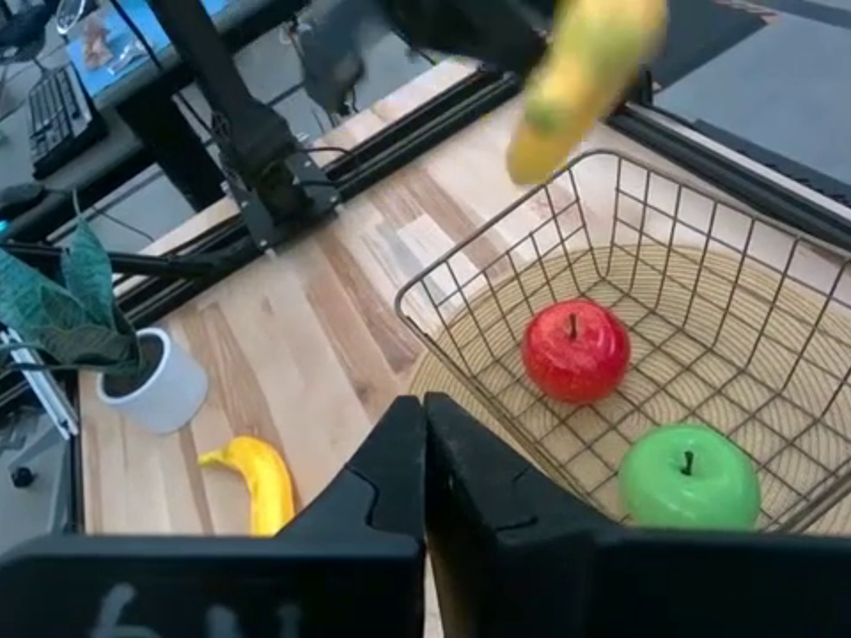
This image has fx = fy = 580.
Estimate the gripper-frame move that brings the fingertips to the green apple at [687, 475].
Looks like 7.4 inches to the right, 6.2 inches down and 7.9 inches forward.
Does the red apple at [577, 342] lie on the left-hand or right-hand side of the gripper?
Right, that's it.
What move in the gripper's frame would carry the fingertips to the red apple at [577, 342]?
In the end effector's own frame, reaching the red apple at [577, 342] takes a move of 6.0 inches to the right, 4.4 inches down and 12.2 inches forward.
